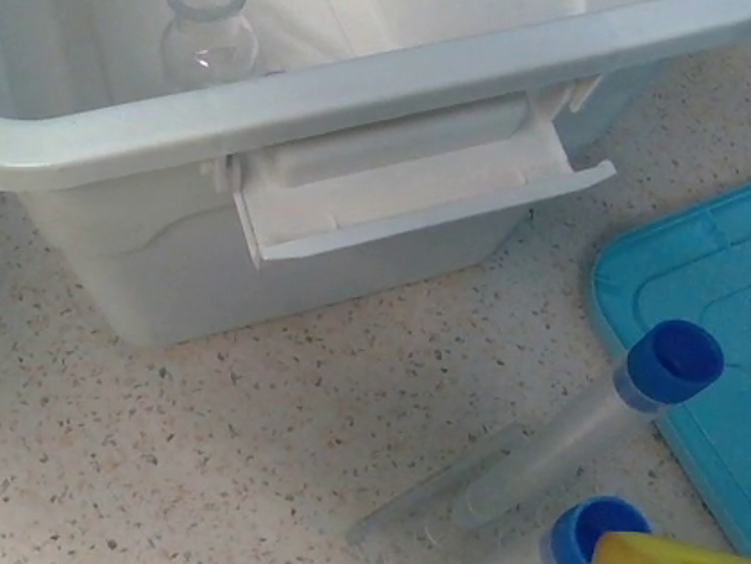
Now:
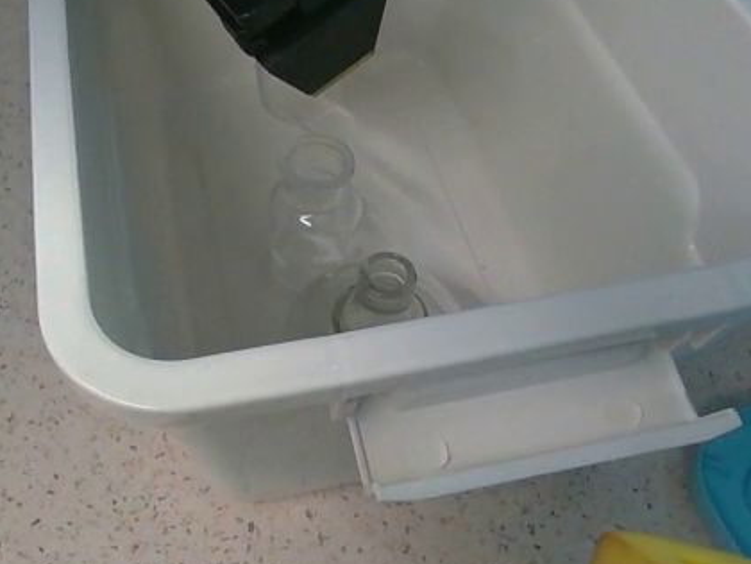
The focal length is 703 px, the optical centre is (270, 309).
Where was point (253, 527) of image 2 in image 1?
[164, 373]
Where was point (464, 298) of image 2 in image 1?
hidden
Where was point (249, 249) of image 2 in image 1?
hidden
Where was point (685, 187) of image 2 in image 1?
out of view
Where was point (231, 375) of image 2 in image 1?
[100, 129]
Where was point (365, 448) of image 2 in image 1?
[252, 221]
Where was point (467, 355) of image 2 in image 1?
[345, 102]
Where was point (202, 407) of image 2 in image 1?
[71, 161]
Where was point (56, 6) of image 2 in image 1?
out of view
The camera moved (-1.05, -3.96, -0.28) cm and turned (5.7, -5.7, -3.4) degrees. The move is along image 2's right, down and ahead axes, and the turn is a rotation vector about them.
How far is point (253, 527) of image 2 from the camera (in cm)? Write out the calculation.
In image 1: (164, 373)
Lens distortion: small
Corrected for the turn = (164, 373) rotated by (-5.7, 5.7, 3.4) degrees = (228, 439)
Parallax in y = 439 − 527 = -88 px
Pixels from centre = 439 − 309 = 130 px
Depth = (focal length × move down − pixels from centre × move ahead) / parallax = (703 × (-3.96) − 130 × (-0.28)) / (-88) = (-2783.88 − (-36.4)) / (-88) = -2747.48 / (-88) = 31.2 cm
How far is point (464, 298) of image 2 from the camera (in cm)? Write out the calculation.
In image 1: hidden, so can't triangulate
Depth ≈ 36.7 cm
